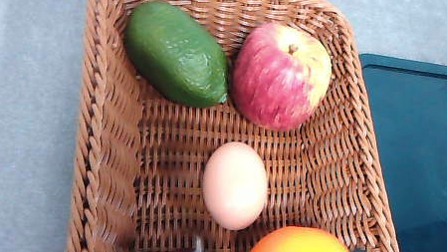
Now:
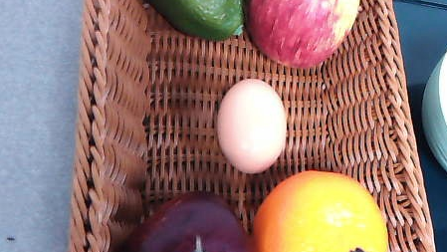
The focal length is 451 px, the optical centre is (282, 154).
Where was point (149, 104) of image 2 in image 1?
[140, 166]
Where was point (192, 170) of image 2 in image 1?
[179, 228]
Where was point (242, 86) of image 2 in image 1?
[226, 149]
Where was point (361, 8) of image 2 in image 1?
[334, 76]
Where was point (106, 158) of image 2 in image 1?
[98, 219]
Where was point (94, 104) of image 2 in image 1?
[89, 169]
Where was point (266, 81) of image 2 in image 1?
[248, 143]
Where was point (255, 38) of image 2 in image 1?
[238, 104]
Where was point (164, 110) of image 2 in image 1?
[153, 171]
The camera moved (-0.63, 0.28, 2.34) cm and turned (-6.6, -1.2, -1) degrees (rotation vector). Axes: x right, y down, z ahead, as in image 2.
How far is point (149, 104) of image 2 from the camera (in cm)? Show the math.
In image 1: (140, 166)
Lens distortion: small
With the camera's turn undone = (140, 166) rotated by (6.6, 1.2, 1) degrees = (150, 112)
Shift in y = 112 - 104 = 8 px, too small to triangulate
Depth by eye ≈ 29.2 cm
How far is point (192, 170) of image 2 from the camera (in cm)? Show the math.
In image 1: (179, 228)
Lens distortion: small
With the camera's turn undone = (179, 228) rotated by (6.6, 1.2, 1) degrees = (189, 174)
Shift in y = 174 - 170 = 4 px, too small to triangulate
Depth by eye ≈ 29.3 cm
